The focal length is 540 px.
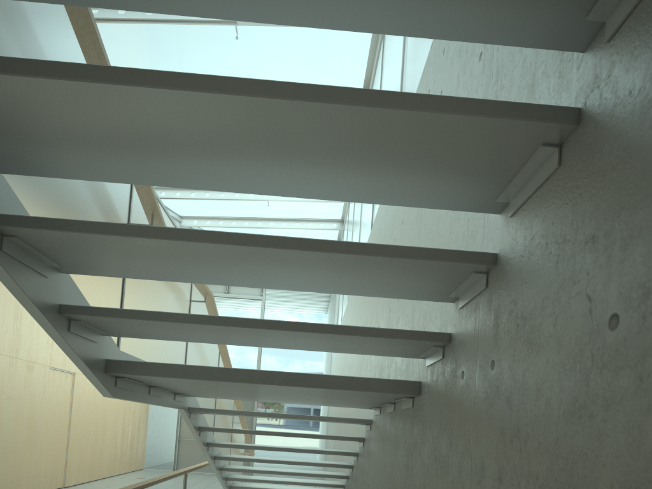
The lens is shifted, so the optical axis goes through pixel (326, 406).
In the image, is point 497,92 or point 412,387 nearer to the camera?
point 497,92

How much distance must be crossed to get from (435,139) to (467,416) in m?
0.89

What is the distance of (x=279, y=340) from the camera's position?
2.34 meters

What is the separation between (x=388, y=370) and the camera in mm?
3762

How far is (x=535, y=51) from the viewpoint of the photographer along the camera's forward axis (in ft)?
4.73

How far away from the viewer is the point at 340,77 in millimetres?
7430

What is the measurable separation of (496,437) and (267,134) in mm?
995

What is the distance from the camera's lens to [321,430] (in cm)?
1441

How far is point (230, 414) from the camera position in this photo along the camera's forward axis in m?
4.47

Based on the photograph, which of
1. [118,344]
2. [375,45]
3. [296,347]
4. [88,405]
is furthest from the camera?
[88,405]

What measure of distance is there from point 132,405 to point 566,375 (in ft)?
42.0

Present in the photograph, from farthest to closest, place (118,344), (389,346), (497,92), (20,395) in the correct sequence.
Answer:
1. (20,395)
2. (118,344)
3. (389,346)
4. (497,92)

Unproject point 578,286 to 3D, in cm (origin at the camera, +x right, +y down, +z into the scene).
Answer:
(52, -25, 112)

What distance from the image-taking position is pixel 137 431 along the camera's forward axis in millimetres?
13410

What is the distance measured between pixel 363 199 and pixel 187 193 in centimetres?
1064

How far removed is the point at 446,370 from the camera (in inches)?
84.5

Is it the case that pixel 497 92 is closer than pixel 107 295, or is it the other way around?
pixel 497 92

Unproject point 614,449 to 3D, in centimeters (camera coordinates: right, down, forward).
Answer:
(50, 7, 95)

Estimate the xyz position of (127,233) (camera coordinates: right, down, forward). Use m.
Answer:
(-0.59, -0.51, 1.60)

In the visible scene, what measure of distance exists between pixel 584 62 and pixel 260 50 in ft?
22.9

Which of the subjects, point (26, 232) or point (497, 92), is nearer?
point (26, 232)

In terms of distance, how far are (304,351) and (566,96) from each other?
43.7ft
